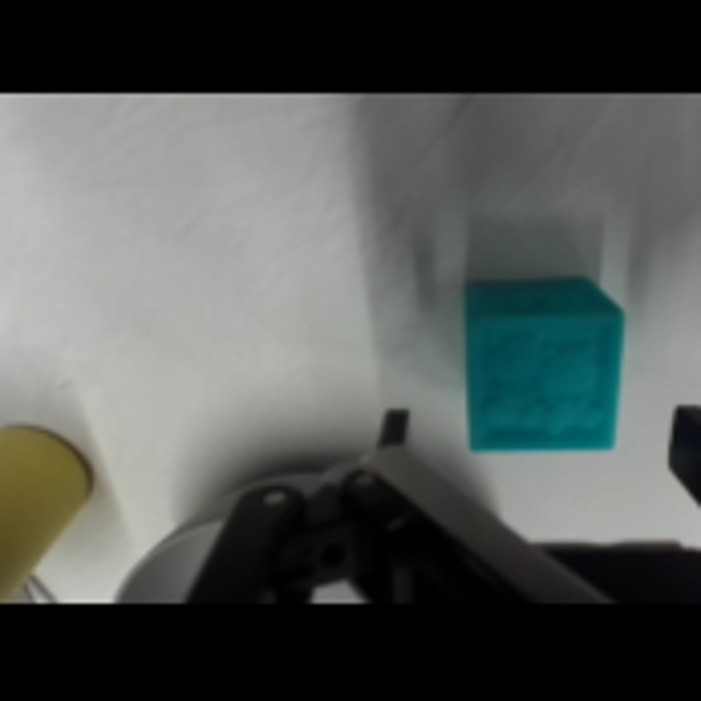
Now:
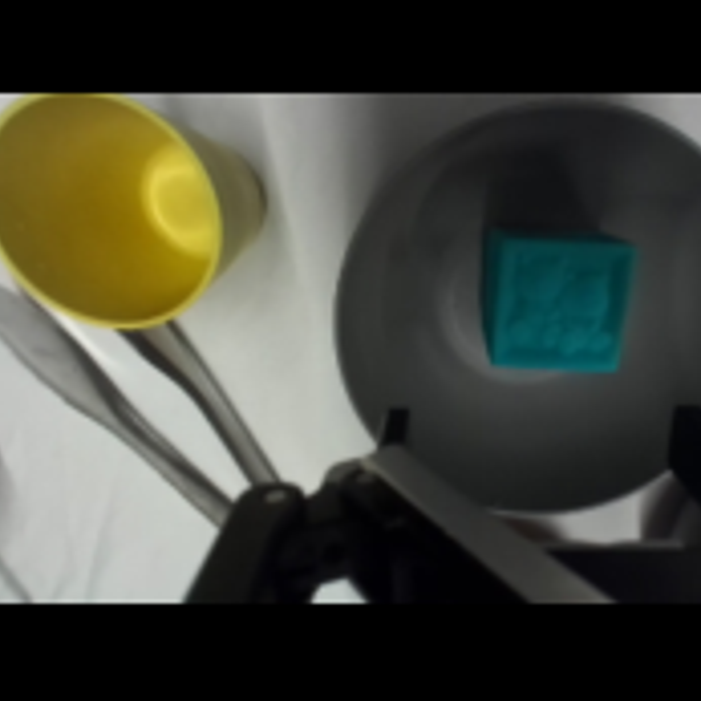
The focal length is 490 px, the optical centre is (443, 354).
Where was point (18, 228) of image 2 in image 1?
out of view
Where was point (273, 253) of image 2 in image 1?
[103, 515]
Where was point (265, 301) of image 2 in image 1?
[99, 551]
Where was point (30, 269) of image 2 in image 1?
out of view
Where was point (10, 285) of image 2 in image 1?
out of view
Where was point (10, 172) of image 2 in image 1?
out of view
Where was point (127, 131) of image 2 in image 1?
out of view
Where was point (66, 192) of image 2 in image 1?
out of view
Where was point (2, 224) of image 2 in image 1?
out of view
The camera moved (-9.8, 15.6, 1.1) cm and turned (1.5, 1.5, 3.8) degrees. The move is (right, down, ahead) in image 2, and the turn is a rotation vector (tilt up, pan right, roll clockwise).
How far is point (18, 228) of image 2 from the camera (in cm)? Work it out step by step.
Match in image 1: out of view, so can't triangulate
Depth ≈ 17.3 cm
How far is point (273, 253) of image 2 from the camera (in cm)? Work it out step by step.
Match in image 1: (103, 515)
Lens distortion: small
Corrected for the turn = (103, 515) rotated by (-1.5, -1.5, -3.8) degrees = (92, 556)
Disparity in y = 556 - 253 = 303 px
Pixels from centre = 556 - 354 = 202 px
Depth = (focal length × move down - pixels from centre × move ahead) / disparity = (490 × 15.6 - 202 × 1.1) / 303 = (7644 - 222.2) / 303 = 7421.8 / 303 = 24.5 cm
